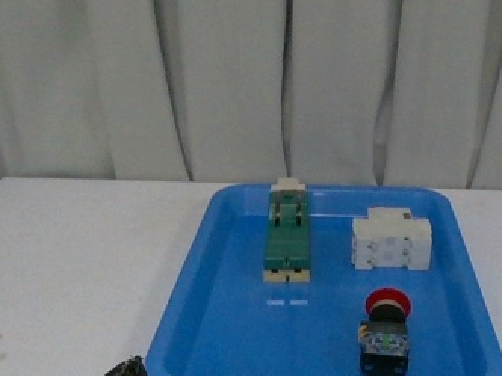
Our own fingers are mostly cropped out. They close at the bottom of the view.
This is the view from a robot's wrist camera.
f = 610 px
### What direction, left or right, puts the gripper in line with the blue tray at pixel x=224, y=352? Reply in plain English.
To grasp the blue tray at pixel x=224, y=352, the jaws have to slide left.

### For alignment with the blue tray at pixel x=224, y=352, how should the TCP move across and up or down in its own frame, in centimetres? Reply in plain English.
The sideways and vertical offset from the gripper's axis to the blue tray at pixel x=224, y=352 is 9.4 cm to the left and 25.7 cm down.

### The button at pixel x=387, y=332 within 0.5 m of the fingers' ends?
yes

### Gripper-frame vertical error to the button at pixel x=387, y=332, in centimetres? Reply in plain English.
The up/down move of the end effector in its own frame that lines it up with the button at pixel x=387, y=332 is 22.4 cm down.

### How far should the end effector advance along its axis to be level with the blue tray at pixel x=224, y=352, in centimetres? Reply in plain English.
Ignoring sideways offset, the blue tray at pixel x=224, y=352 is ahead of the fingertips along the gripper's pointing direction by 30.4 cm.

